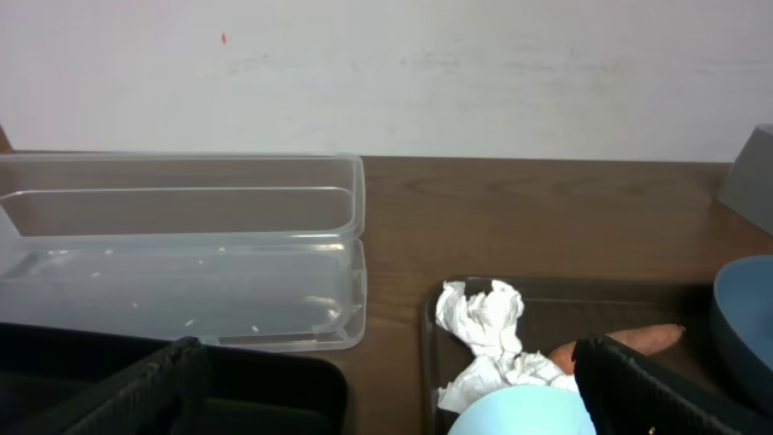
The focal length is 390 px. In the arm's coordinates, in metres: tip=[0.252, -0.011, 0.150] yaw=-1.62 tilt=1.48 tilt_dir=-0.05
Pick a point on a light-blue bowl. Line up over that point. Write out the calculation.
Light-blue bowl: at (529, 410)
Spot straight below the gripper: below the image
Offset right in the image ≈ 0.081 m
Offset up in the image ≈ 0.061 m
Image right, in the arm's axes = (cos(yaw), sin(yaw)) = (cos(-1.62), sin(-1.62)) = (-0.049, -0.999)
Image up, in the arm's axes = (-sin(yaw), cos(yaw)) = (0.999, -0.049)
Move = offset right · image right + offset up · image up = 0.081 · (-0.049, -0.999) + 0.061 · (0.999, -0.049) = (0.057, -0.084) m
New position = tip + move = (0.252, -0.011) + (0.057, -0.084) = (0.309, -0.095) m
Distance to move = √(0.057² + (-0.084)²) = 0.102 m
Already lined up (within 0.02 m)? 0.102 ≥ 0.02, so no
